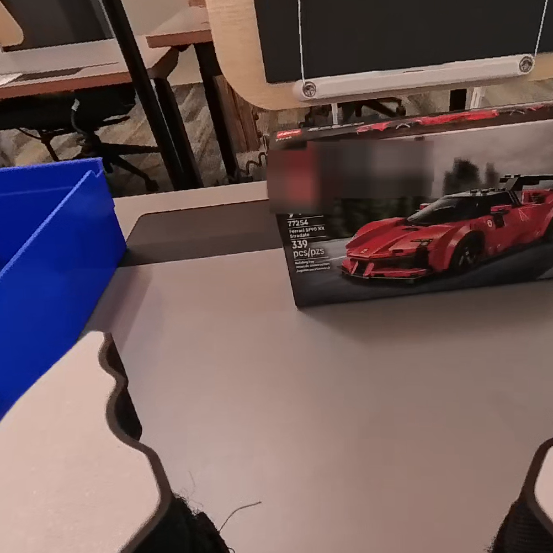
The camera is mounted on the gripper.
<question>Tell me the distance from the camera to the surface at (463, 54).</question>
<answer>It's 0.399 meters away.</answer>
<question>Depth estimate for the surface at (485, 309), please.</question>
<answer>It's about 0.369 meters away.</answer>
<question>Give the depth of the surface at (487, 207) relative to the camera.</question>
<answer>I'd say 0.353 meters.</answer>
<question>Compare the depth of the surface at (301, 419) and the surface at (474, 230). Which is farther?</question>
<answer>I'd go with the surface at (474, 230).</answer>
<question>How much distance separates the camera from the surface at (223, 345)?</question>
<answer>Roughly 0.398 meters.</answer>
